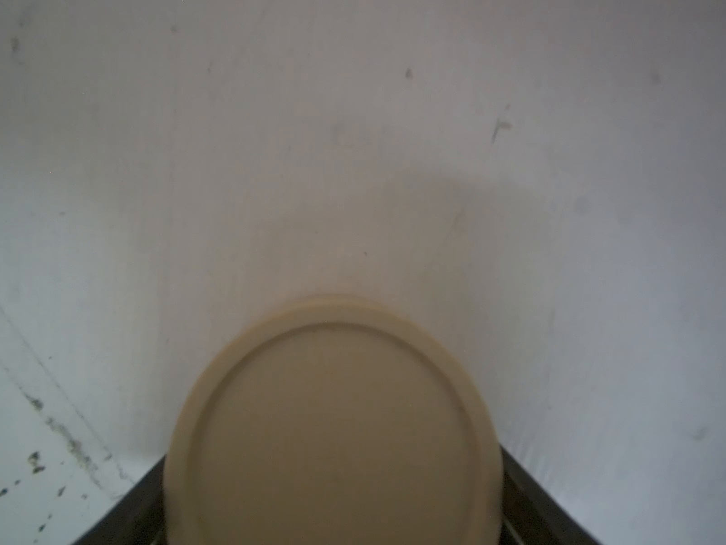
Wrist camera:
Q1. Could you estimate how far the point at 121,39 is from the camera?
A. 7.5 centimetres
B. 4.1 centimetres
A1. A. 7.5 centimetres

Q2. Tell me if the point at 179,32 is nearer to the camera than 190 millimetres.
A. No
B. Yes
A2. B. Yes

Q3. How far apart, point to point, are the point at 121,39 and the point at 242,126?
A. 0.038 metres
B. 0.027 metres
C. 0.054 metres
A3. A. 0.038 metres

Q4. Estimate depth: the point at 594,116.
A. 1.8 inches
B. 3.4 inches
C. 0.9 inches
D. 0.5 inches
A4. B. 3.4 inches

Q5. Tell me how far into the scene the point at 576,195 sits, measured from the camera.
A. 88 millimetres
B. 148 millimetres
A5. A. 88 millimetres

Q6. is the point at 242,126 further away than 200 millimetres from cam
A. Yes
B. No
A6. B. No

